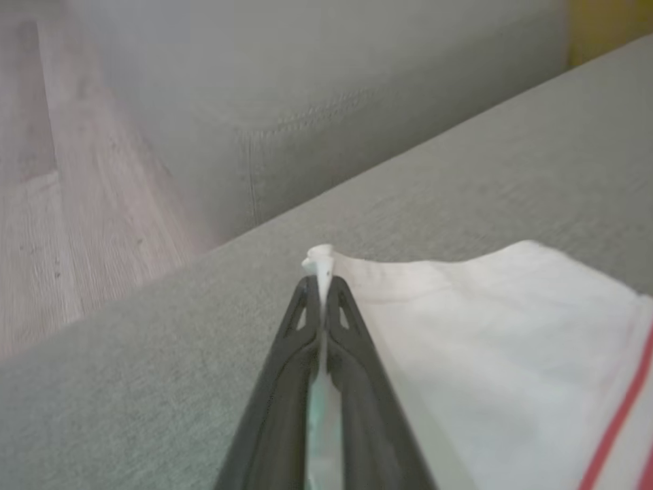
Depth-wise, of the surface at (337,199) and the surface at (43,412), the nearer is the surface at (43,412).
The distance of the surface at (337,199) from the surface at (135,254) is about 576 mm.
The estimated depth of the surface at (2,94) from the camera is 1022 mm.
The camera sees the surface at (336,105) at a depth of 320 mm.
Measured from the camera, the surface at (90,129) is 882 mm away.
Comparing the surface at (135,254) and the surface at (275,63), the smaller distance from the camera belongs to the surface at (275,63).
